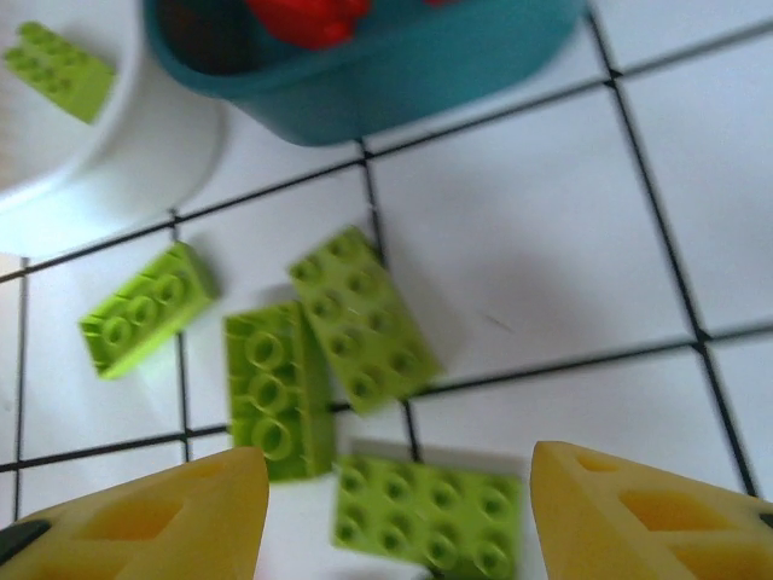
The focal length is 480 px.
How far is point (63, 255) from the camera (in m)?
0.249
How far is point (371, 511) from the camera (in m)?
0.163
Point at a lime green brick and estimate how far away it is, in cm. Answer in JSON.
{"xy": [173, 289], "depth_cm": 21.0}
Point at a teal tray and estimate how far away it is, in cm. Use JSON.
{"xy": [419, 59], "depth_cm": 14.6}
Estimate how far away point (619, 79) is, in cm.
17.5
